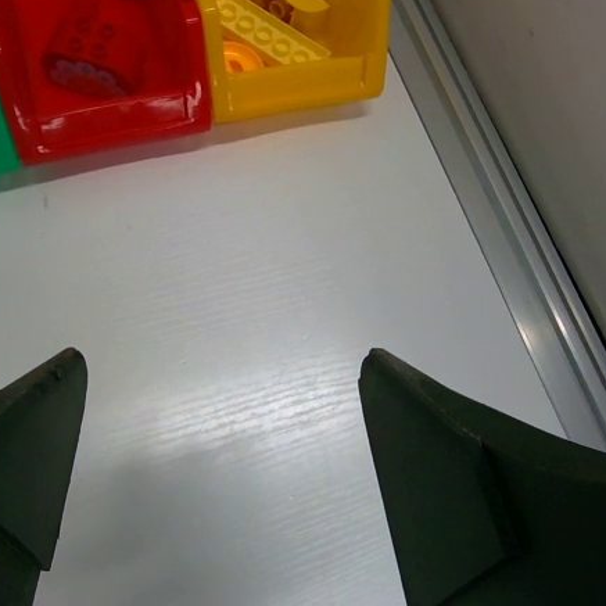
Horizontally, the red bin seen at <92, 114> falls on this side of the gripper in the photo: left
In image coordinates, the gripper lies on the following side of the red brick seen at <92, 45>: right.
